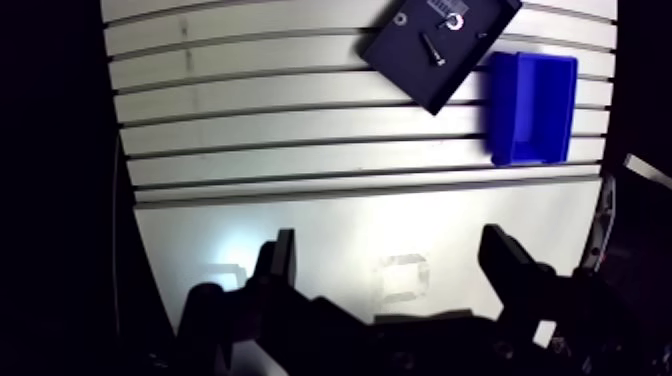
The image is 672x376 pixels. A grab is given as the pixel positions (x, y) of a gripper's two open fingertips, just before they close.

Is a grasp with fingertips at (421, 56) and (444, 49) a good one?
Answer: Yes

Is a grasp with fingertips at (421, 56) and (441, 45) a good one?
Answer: Yes

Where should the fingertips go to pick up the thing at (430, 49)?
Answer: [[420, 54], [442, 44]]

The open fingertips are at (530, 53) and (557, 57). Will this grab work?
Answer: No

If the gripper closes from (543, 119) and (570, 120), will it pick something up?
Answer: Yes

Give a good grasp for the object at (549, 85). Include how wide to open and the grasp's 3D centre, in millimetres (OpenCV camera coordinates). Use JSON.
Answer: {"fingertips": [[536, 69], [539, 40]], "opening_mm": 41, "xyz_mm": [294, -187, 438]}

